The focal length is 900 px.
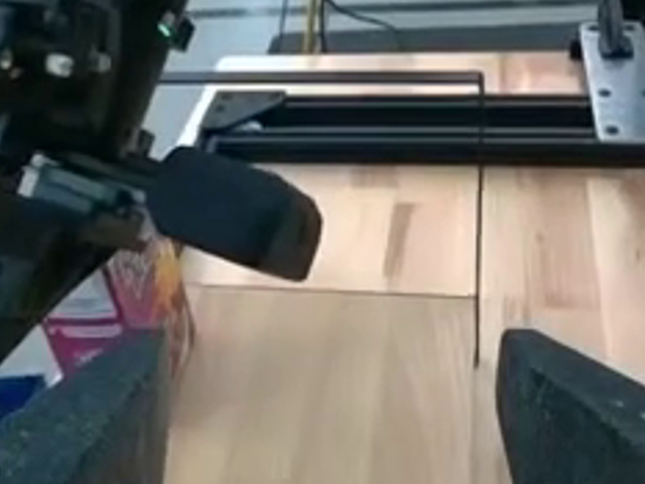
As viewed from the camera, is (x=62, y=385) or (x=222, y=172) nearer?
(x=62, y=385)

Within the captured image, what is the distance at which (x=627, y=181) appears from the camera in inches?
25.09

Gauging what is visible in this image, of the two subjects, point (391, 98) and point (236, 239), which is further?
point (391, 98)

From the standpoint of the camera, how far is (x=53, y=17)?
22.6 cm

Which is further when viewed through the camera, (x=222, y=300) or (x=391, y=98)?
(x=391, y=98)

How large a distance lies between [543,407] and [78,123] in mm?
204

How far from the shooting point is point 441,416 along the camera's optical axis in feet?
1.403

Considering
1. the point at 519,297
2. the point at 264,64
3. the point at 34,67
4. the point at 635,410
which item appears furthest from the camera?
the point at 264,64

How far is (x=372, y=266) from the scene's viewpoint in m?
0.587

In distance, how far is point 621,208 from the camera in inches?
24.12

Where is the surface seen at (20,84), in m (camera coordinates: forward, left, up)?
(0.226, 0.078, 0.041)

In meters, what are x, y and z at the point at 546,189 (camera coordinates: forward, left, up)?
(0.637, -0.154, 0.037)

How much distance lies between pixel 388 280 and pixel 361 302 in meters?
0.084

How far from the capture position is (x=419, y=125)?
2.282ft

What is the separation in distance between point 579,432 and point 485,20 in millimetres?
2886

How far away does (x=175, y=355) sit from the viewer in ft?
1.471

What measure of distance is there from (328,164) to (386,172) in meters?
0.046

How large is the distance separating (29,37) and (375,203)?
0.437 metres

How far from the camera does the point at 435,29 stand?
9.289ft

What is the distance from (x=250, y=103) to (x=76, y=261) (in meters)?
0.453

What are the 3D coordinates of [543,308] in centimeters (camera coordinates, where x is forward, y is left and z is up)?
(54.4, -13.0, -3.9)

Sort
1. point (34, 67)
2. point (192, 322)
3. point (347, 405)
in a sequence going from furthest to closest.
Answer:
point (192, 322) > point (347, 405) > point (34, 67)

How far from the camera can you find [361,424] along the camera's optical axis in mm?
428
